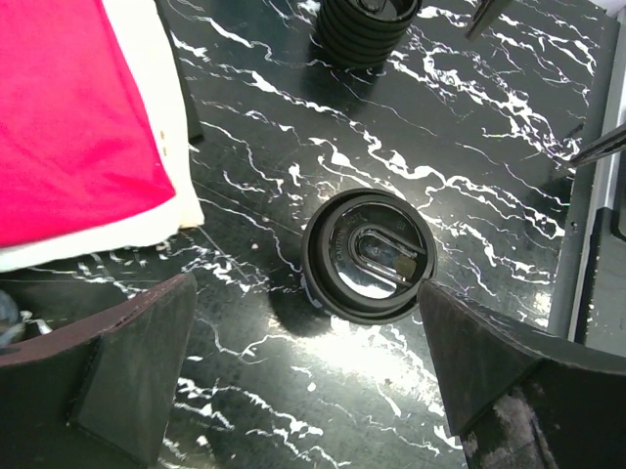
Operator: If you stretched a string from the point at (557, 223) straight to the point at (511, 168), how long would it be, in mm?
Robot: The point at (557, 223) and the point at (511, 168) are 77 mm apart.
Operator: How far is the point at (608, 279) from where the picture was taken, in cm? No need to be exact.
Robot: Measured from the camera, the point at (608, 279) is 40 cm away.
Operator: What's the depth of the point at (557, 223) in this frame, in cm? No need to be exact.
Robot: Relative to the camera, the point at (557, 223) sits at a depth of 41 cm.
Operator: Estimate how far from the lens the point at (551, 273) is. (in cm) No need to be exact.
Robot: The point at (551, 273) appears at a camera distance of 39 cm.
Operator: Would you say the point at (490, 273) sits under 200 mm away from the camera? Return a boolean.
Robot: False
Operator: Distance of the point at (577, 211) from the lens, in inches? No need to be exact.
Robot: The distance between the lens and the point at (577, 211) is 17 in.
